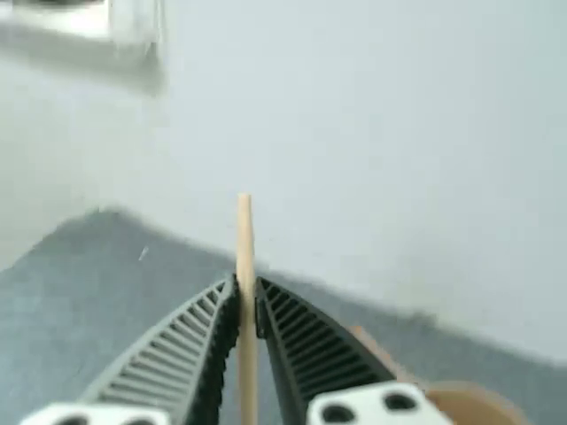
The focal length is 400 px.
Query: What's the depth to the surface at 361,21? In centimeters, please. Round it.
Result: The depth of the surface at 361,21 is 36 centimeters.
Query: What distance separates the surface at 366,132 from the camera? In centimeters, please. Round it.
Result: The distance between the lens and the surface at 366,132 is 42 centimeters.
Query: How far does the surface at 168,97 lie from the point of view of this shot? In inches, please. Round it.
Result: From the lens, the surface at 168,97 is about 19 inches away.
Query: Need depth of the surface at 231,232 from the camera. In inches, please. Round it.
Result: The z-distance from the camera to the surface at 231,232 is 21 inches.
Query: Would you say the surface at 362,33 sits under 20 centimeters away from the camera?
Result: no
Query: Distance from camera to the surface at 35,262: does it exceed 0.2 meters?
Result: yes
